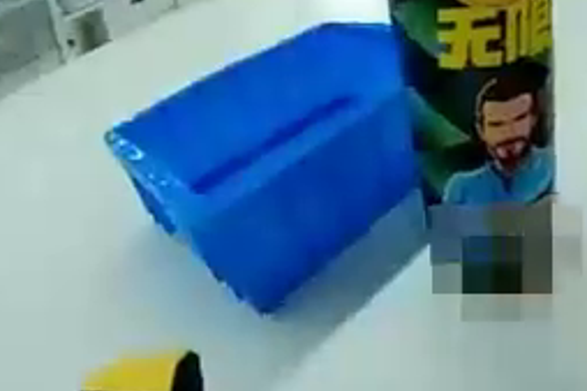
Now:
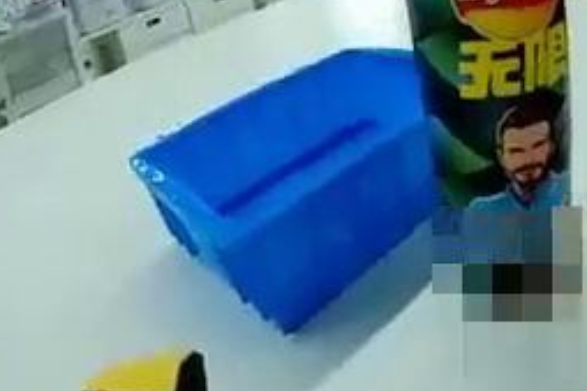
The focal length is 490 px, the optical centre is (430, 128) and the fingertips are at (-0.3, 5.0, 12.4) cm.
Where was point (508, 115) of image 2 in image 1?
[488, 87]
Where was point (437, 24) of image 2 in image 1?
out of view
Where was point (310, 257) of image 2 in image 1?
[286, 235]
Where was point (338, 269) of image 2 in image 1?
[315, 248]
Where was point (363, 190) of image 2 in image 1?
[341, 166]
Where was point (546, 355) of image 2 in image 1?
[534, 340]
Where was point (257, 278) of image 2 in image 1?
[232, 257]
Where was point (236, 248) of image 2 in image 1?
[210, 226]
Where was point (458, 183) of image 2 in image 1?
[437, 158]
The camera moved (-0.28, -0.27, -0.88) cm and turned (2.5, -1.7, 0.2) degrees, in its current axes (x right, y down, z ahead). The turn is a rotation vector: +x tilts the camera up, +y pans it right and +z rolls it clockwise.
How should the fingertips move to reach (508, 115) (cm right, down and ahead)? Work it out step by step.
Match in image 1: (488, 87)
Lens distortion: small
Without the rotation = (488, 87) rotated by (-2.5, 1.7, -0.2) degrees = (503, 108)
Disparity in y = 108 - 115 = -7 px, too small to triangulate
Estimated depth ≈ 19.2 cm
Right of the camera = (x - centre x) × depth / focal length = (508 - 430) × 19.2 / 490 = 3.1 cm
Down from the camera = (y - centre y) × depth / focal length = (115 - 128) × 19.2 / 490 = -0.5 cm
Offset = (right, down, depth) - fingertips = (3.1, -0.5, 19.2) - (-0.3, 5.0, 12.4) = (3.4, -5.5, 6.8) cm
If I closed now, would that point be between the fingertips? no
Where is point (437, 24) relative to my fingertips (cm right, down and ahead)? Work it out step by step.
Match in image 1: out of view, so can't triangulate
Estimated depth ≈ 18.1 cm
Right of the camera = (x - centre x) × depth / focal length = (437 - 430) × 18.1 / 490 = 0.3 cm
Down from the camera = (y - centre y) × depth / focal length = (24 - 128) × 18.1 / 490 = -3.8 cm
Offset = (right, down, depth) - fingertips = (0.3, -3.8, 18.1) - (-0.3, 5.0, 12.4) = (0.6, -8.8, 5.7) cm
If I closed now, would that point be between the fingertips? no
